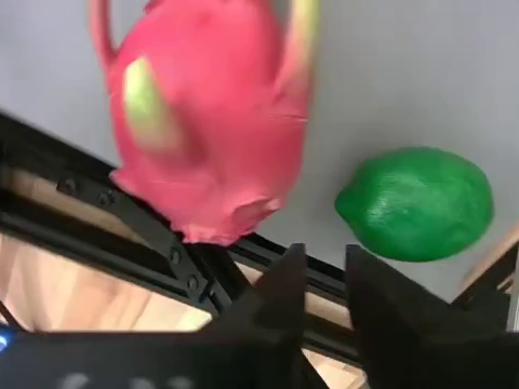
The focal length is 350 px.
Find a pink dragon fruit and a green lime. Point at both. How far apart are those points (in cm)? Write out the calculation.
Pink dragon fruit: pixel (210, 119), depth ≈ 12.6 cm
Green lime: pixel (414, 203), depth ≈ 17.3 cm
Difference in the image plane ≈ 9.5 cm
Depth difference = 17.3 − 12.6 = 4.7 cm
Distance = √(difference in the image plane² + depth difference²) = √(9.5² + 4.7²) = 10.6 cm
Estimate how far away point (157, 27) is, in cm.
12.1
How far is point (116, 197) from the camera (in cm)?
21.0
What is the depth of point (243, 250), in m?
0.241
